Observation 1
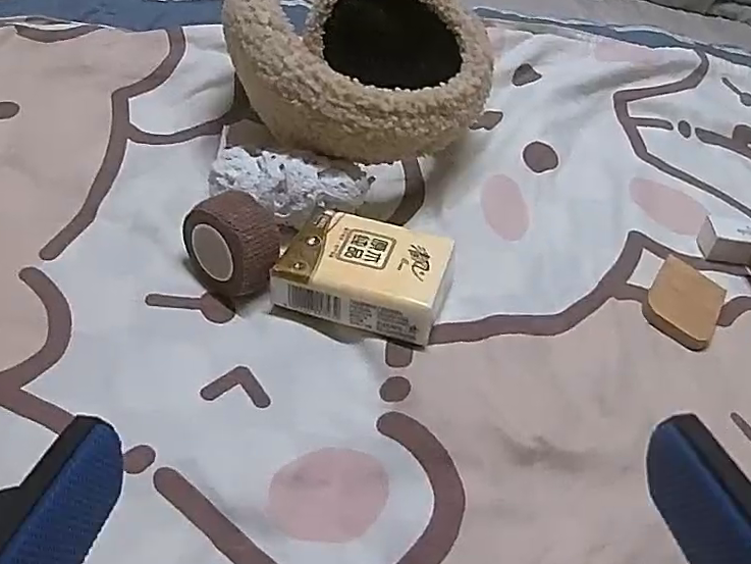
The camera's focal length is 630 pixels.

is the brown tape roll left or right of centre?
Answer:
Left
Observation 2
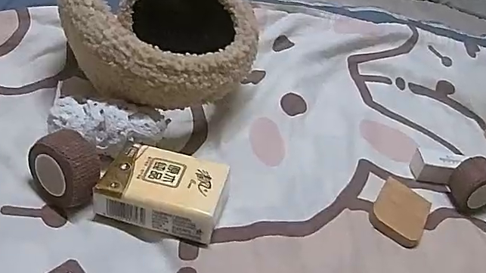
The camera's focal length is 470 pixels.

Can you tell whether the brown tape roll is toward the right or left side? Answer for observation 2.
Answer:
Left
